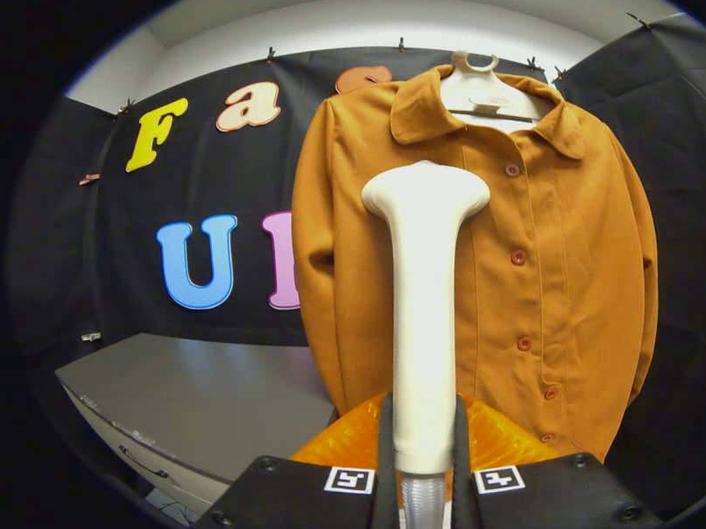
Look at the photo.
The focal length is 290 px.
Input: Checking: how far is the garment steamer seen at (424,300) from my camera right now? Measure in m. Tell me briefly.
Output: About 0.130 meters from the camera.
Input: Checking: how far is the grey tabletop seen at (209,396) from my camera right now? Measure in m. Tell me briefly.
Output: About 0.288 meters from the camera.
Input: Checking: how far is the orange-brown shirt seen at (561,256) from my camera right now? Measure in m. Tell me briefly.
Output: About 0.231 meters from the camera.
